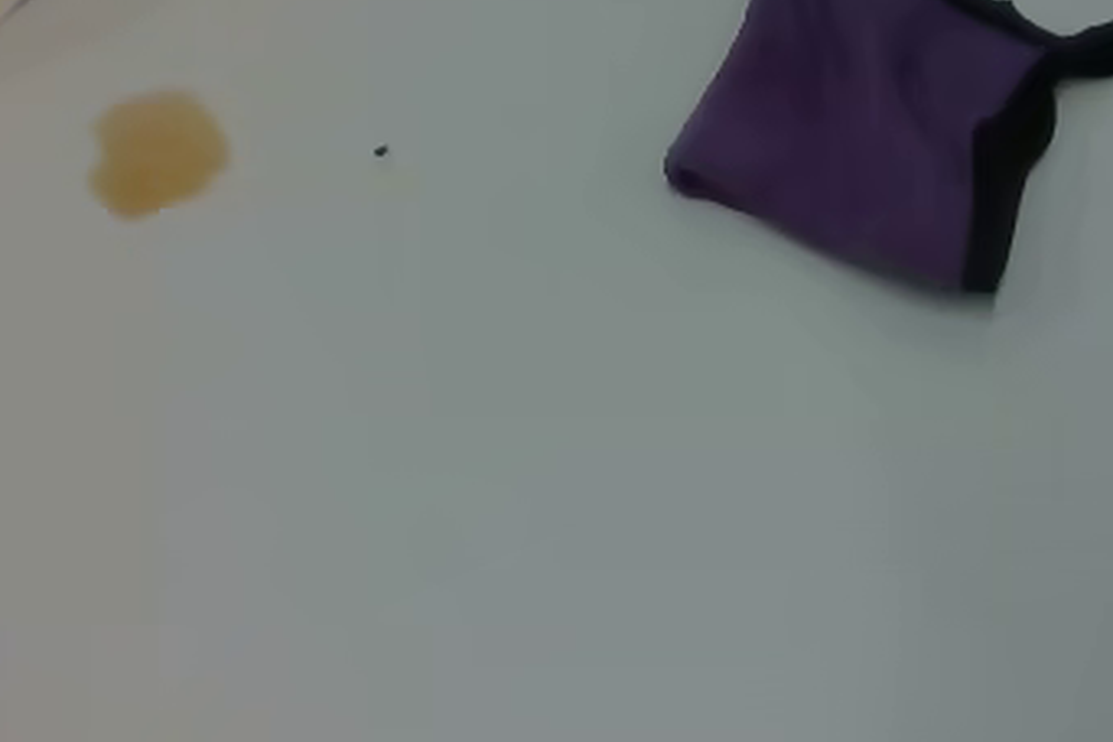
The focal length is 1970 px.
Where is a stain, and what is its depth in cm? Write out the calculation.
Position in the image: (167, 144)
Endpoints: (91, 176), (215, 126)
Apparent span = sqrt((215 - 91)**2 + (176 - 126)**2) = 134 px
Actual span ~ 3.9 cm
Depth = focal length * actual span / apparent span = 1970 * 3.9 / 134 = 57.3 cm
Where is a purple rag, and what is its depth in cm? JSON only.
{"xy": [873, 118], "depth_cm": 59.6}
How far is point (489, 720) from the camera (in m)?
0.51
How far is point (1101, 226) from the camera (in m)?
0.59
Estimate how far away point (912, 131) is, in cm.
59.4
